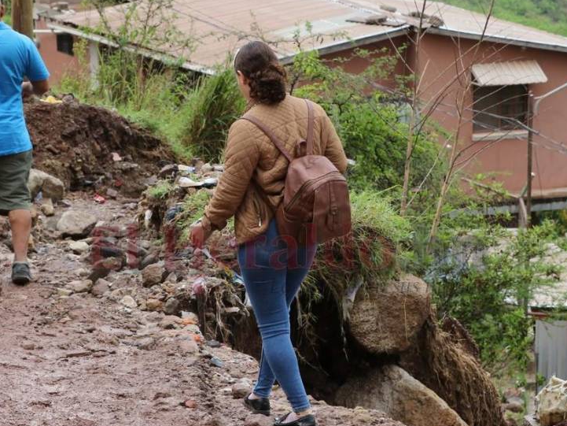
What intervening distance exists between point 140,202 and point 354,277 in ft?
7.50

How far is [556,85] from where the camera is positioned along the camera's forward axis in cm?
2154

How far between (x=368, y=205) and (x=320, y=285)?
2.10 ft

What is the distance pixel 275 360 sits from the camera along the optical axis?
4.32 m

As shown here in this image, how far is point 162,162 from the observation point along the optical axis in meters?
9.63

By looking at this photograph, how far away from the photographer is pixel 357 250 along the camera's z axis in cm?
662

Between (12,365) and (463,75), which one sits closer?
(12,365)

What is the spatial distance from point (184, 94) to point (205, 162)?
4.68ft

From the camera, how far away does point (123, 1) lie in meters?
17.5

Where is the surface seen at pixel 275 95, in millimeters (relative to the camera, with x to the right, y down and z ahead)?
(-33, -487, 4214)

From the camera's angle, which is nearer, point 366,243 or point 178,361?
point 178,361

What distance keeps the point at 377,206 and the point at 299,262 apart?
2.59 meters

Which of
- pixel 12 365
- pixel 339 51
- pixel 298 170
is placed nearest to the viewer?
pixel 298 170

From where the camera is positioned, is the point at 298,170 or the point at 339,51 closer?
the point at 298,170

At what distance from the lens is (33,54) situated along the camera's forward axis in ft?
20.1

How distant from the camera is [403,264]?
24.2 feet

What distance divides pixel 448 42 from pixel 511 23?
3.16m

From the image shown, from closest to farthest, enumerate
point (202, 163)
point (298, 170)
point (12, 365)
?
point (298, 170), point (12, 365), point (202, 163)

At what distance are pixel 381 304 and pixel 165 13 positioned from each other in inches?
466

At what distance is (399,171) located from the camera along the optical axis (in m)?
10.1

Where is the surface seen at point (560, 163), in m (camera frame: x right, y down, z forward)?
(6.02, -1.08, 21.94)

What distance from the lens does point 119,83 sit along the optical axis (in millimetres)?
11588

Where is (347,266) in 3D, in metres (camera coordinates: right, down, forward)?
(0.42, 0.35, 6.67)
